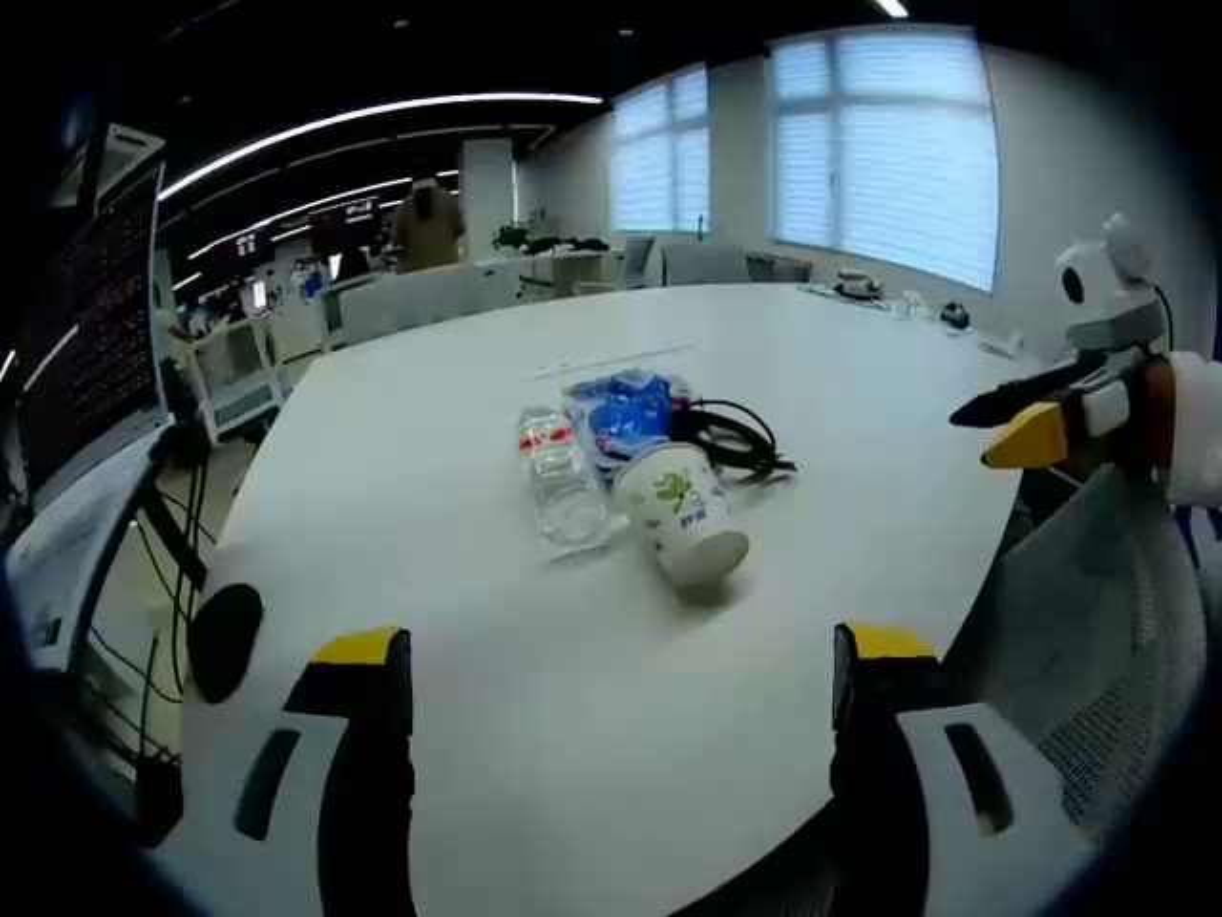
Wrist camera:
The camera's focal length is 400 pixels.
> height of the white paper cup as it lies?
62 millimetres
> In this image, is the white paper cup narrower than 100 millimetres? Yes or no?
yes
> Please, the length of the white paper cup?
95 millimetres
